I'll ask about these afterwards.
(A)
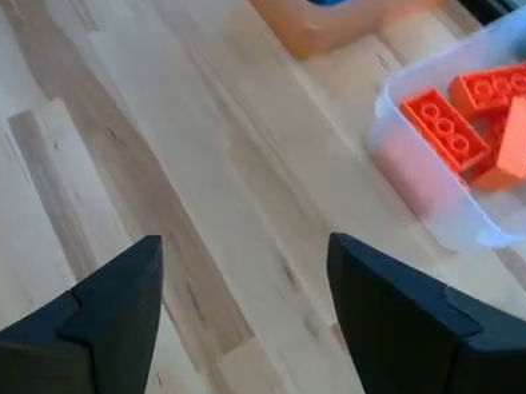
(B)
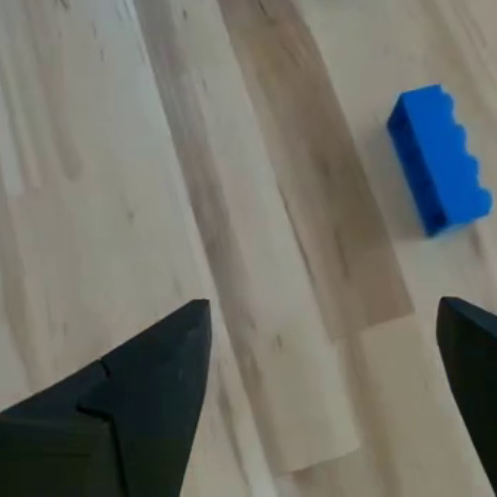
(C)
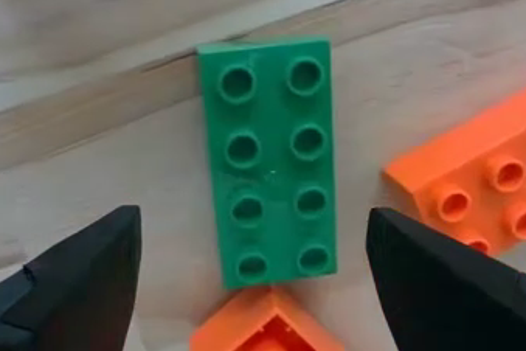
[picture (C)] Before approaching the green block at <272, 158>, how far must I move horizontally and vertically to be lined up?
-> 0.4 cm to the right, then 0.7 cm up.
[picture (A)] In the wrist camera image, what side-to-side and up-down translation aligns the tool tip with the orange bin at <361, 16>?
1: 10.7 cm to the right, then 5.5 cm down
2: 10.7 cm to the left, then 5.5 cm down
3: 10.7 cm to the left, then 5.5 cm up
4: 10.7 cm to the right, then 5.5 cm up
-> 4: 10.7 cm to the right, then 5.5 cm up
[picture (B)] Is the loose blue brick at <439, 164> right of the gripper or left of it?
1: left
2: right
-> 2: right
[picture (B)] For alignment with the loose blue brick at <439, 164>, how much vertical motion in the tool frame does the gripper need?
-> 1.3 cm up.
